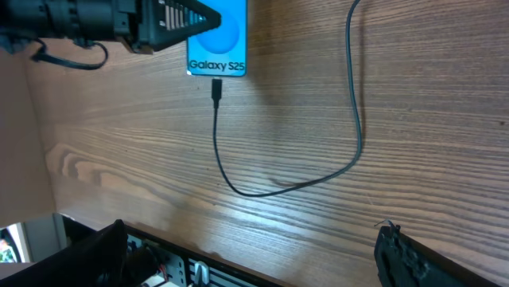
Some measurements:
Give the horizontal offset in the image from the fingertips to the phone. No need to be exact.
Left 0.04 meters.
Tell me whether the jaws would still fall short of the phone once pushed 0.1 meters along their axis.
Yep.
